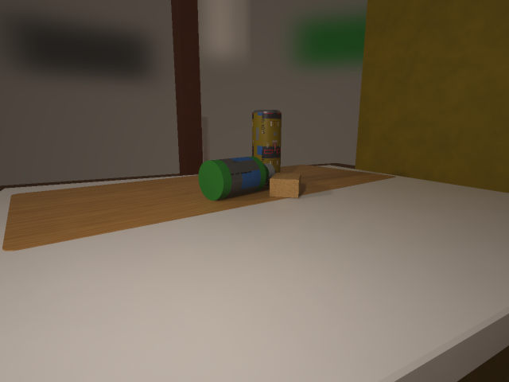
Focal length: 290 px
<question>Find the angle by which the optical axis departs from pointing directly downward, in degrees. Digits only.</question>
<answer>78</answer>
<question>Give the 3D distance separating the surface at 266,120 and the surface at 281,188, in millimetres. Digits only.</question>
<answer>136</answer>
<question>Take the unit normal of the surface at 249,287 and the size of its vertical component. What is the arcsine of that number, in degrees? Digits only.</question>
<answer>90</answer>
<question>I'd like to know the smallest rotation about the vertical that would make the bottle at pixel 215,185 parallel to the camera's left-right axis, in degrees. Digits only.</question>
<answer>46</answer>
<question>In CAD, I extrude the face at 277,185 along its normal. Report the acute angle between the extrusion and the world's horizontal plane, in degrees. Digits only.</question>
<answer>0</answer>
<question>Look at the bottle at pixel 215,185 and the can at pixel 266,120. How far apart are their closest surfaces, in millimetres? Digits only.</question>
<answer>7</answer>
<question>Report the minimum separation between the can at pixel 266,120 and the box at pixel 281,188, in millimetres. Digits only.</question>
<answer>24</answer>
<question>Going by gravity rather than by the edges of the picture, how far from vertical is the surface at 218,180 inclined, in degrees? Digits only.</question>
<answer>0</answer>
